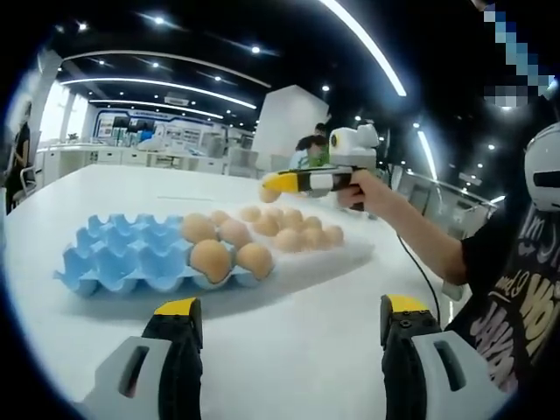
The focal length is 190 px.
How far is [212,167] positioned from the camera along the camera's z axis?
2.557 meters

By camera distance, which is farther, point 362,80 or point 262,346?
point 362,80

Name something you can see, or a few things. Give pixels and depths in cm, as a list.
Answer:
- egg (269, 193): 27.6 cm
- white table (289, 350): 11.8 cm
- white tray (350, 256): 29.3 cm

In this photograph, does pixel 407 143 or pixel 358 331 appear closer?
pixel 358 331

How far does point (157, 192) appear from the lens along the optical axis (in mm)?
425

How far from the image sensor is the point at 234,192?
0.666 metres

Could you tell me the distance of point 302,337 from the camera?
0.442ft

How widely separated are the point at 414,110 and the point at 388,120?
754 mm

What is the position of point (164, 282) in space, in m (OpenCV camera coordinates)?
(-0.101, 0.056, 0.121)

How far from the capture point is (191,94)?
158.91 inches

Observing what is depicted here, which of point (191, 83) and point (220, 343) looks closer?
point (220, 343)

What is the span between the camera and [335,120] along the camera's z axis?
4.014 m

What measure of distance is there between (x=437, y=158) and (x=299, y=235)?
529.7 centimetres

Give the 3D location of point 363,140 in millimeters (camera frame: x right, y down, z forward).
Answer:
(124, -120, 266)

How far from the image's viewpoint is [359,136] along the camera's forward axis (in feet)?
0.876

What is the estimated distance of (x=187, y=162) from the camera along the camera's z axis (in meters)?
2.889

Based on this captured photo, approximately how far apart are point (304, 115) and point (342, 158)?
3.654m

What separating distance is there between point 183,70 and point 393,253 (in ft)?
17.146
